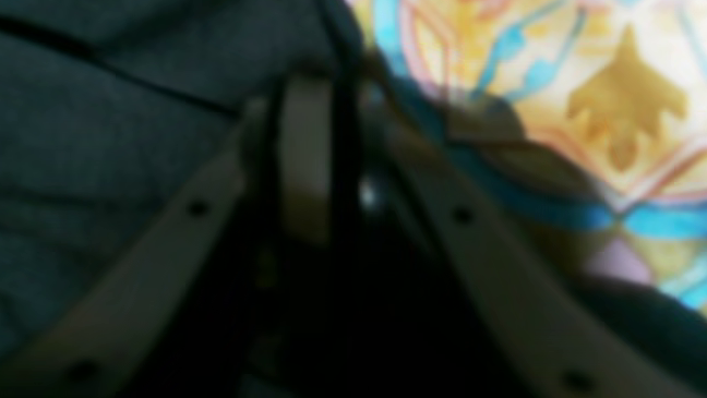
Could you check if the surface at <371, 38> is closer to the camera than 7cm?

No

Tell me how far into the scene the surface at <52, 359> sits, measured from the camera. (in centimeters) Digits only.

6.1

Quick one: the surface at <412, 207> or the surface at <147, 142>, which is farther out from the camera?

surface at <147, 142>

